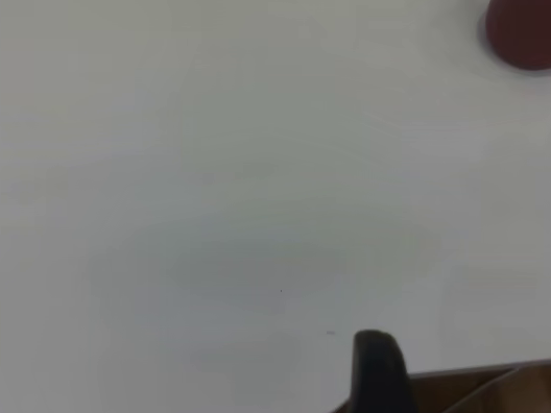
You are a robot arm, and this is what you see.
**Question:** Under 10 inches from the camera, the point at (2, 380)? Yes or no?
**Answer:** no

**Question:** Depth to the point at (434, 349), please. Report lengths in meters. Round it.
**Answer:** 0.46 meters

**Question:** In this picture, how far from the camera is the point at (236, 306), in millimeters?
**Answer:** 478 millimeters

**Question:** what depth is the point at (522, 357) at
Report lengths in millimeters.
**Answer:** 462 millimeters

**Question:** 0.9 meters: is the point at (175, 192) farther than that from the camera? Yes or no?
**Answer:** no

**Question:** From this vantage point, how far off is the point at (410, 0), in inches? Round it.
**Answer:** 24 inches

